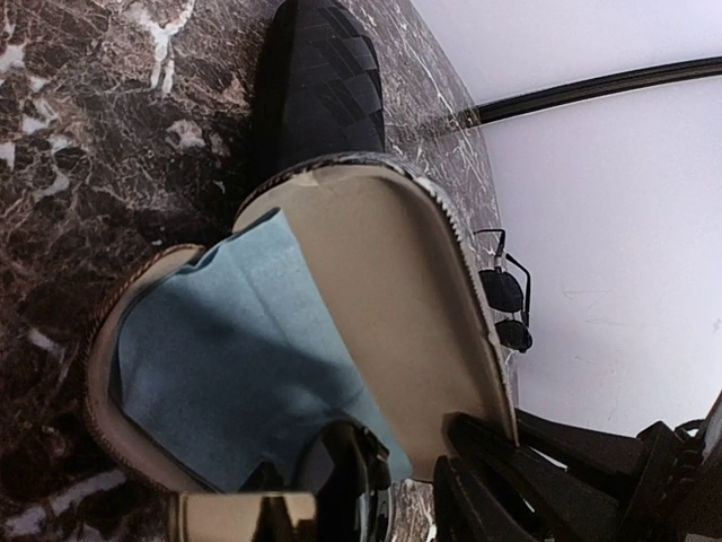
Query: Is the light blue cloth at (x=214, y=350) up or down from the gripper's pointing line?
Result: up
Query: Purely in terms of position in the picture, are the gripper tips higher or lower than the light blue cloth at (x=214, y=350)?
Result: lower
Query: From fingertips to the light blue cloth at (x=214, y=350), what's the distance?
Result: roughly 2 inches
